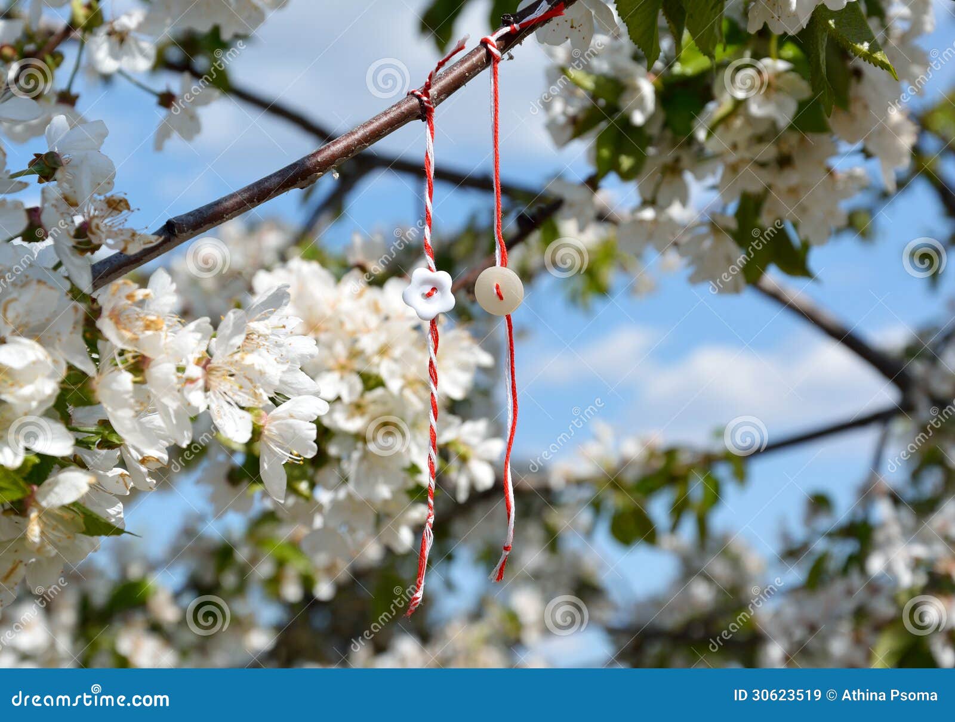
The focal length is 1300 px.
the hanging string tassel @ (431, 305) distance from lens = 31 centimetres.
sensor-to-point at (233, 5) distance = 44 centimetres.
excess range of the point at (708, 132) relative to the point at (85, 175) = 14 centimetres.
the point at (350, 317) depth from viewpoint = 45 centimetres.
